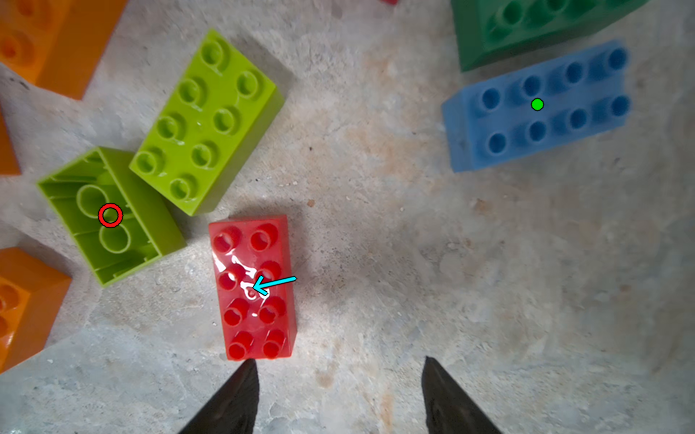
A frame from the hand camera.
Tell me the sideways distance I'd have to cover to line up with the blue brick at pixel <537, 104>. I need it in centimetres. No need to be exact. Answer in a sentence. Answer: The side offset from the fingertips to the blue brick at pixel <537, 104> works out to 8 centimeters to the right.
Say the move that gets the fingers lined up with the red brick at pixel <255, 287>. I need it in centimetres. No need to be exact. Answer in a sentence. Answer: The sideways and vertical offset from the gripper's axis to the red brick at pixel <255, 287> is 4 centimeters to the left and 2 centimeters up.
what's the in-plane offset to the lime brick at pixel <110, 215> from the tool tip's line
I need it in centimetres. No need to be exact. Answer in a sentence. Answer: In the plane perpendicular to the gripper's axis, the tool must move to align with the lime brick at pixel <110, 215> by 10 centimeters to the left and 4 centimeters up.
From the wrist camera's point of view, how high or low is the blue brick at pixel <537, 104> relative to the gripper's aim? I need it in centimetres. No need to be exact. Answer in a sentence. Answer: To line the gripper up with the blue brick at pixel <537, 104> in its own frame, it must move 9 centimeters up.
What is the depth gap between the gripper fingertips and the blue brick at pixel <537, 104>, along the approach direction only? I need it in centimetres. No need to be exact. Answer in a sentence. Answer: The axial distance from the jaws to the blue brick at pixel <537, 104> is 5 centimeters.
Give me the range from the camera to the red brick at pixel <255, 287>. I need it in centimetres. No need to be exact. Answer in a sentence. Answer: The depth at the red brick at pixel <255, 287> is 11 centimeters.
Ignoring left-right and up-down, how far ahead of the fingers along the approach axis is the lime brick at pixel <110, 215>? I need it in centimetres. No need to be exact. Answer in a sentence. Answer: The forward distance from the fingertips along the tool axis to the lime brick at pixel <110, 215> is 3 centimeters.
